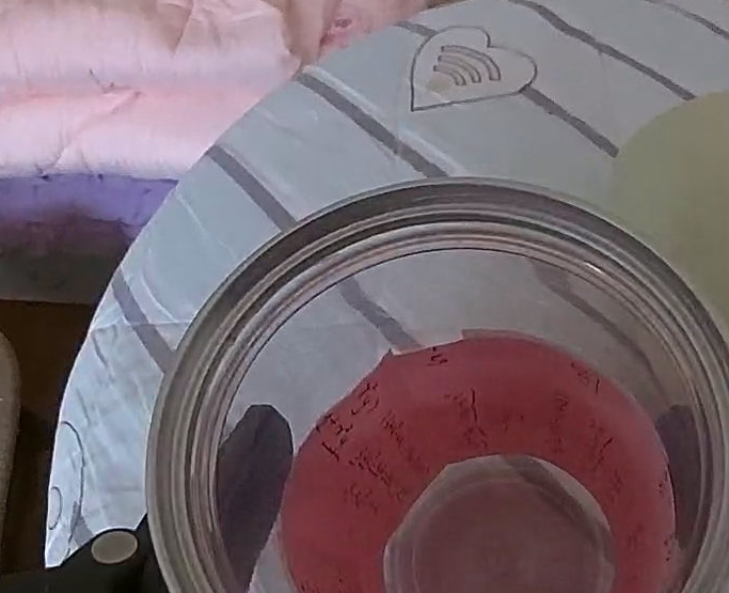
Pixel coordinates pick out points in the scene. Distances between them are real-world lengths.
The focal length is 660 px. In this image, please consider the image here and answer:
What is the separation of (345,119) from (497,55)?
0.277 feet

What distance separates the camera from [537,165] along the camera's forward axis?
0.260 metres

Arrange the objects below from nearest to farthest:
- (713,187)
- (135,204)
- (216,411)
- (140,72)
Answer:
(216,411) → (713,187) → (140,72) → (135,204)

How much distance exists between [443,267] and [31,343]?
47.94 inches

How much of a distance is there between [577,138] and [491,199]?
0.208m

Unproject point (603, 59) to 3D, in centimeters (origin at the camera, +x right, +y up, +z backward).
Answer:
(11.8, 11.8, -29.8)

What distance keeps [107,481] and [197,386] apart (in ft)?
0.496

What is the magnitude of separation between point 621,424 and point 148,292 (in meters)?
0.207

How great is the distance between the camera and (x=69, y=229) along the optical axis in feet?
2.849

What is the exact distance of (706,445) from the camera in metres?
0.066

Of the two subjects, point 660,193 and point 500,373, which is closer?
point 500,373

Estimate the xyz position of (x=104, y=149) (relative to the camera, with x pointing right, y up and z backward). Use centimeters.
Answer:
(-31.7, 16.8, -73.5)

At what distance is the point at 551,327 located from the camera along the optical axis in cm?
7.7

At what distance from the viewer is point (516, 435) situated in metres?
0.076

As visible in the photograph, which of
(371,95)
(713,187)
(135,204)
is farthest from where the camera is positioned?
(135,204)

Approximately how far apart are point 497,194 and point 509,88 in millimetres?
229

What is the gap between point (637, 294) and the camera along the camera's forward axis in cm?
7.3

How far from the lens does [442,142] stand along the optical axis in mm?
273

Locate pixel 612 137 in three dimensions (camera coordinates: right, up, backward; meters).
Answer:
(0.107, 0.069, -0.266)

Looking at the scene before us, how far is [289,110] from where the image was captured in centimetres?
29.6

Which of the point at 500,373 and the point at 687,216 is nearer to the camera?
the point at 500,373

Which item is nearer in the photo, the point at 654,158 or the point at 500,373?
the point at 500,373

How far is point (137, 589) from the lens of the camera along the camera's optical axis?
0.075 m
